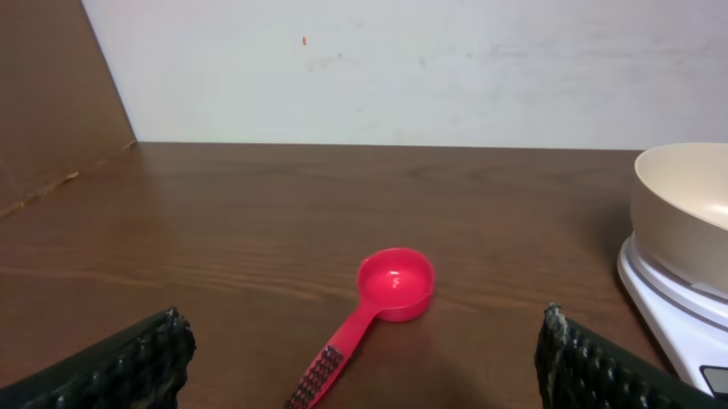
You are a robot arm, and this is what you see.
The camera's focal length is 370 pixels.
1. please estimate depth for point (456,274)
34.5 cm.
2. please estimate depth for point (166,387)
8.9 cm.
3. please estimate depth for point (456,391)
24.8 cm.
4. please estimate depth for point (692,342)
24.7 cm.
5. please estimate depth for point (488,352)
27.3 cm.
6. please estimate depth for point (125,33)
58.4 cm.
